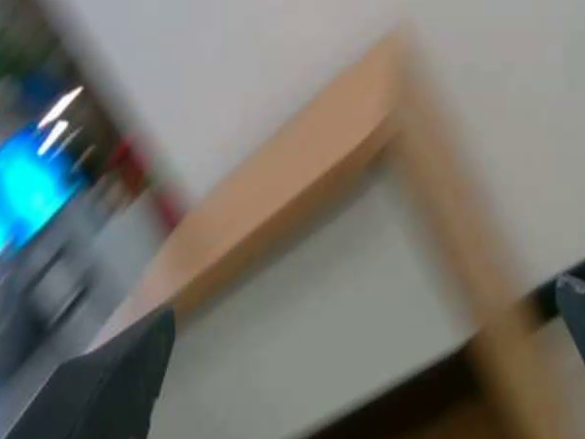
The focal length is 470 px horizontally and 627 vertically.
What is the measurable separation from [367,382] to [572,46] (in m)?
0.439

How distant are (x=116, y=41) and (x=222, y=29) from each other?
0.165 meters

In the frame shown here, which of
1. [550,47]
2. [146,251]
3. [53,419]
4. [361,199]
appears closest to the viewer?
[53,419]

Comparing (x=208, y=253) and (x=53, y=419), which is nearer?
(x=53, y=419)

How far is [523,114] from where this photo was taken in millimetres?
643

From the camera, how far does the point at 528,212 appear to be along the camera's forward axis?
0.692 metres

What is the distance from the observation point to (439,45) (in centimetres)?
63.4

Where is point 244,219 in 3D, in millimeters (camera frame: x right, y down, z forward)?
(-43, 0, 441)

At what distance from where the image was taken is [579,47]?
0.599m

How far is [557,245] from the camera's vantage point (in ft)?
2.303

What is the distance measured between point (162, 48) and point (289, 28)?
19.2cm

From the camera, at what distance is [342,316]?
0.424 metres

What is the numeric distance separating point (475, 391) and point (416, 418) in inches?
3.80

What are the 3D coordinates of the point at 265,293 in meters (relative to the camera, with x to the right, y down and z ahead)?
(-0.024, 0.051, 0.433)

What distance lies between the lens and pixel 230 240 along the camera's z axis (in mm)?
421

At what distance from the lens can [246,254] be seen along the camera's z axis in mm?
399

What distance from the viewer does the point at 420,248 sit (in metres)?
0.378

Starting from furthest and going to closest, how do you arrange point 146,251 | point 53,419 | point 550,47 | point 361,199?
point 146,251 > point 550,47 > point 361,199 > point 53,419

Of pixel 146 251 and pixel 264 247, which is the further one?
pixel 146 251

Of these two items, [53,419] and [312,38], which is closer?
[53,419]

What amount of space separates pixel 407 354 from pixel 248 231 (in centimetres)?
16.8

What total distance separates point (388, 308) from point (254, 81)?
15.31 inches

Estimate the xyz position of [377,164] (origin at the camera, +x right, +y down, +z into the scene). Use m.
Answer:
(0.065, -0.031, 0.357)
